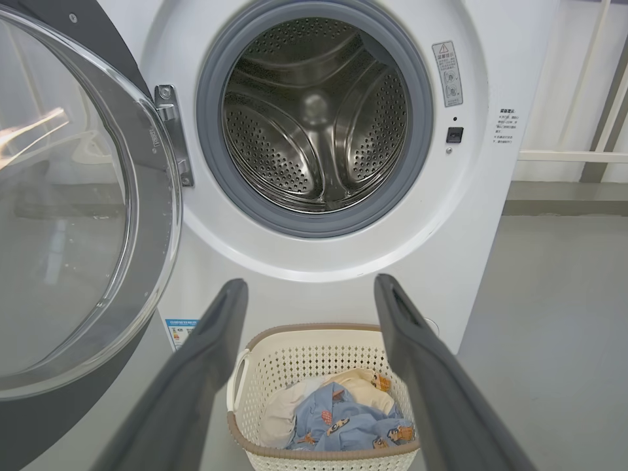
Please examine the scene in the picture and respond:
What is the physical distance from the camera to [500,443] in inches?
2.36

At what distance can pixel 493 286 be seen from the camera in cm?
88.0

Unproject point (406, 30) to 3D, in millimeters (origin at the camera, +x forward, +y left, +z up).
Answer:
(389, -114, 252)

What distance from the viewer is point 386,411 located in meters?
0.519

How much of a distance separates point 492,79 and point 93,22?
0.447 metres

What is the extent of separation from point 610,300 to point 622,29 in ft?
3.417

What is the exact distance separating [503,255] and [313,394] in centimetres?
81.2

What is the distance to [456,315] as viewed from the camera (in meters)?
0.593

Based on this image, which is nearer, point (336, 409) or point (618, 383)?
point (336, 409)

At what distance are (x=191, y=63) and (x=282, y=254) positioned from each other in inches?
11.97

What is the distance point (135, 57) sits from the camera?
0.380 m

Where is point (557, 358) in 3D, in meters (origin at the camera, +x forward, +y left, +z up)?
(0.663, -0.509, -0.257)

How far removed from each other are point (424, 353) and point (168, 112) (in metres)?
0.435

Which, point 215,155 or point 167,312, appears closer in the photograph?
point 215,155

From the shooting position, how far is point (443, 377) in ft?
0.243

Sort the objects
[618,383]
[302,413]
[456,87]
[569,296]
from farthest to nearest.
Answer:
[569,296]
[618,383]
[302,413]
[456,87]

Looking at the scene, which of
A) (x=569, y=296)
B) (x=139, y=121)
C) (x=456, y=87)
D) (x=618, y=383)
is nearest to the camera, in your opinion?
(x=139, y=121)

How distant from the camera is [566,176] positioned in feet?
4.766

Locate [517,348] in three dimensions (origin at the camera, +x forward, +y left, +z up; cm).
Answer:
(68.9, -43.8, -24.4)

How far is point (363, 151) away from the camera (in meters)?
0.786

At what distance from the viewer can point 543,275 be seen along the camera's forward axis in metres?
0.925

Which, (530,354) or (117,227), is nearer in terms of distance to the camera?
(117,227)

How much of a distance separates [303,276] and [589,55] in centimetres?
137.4
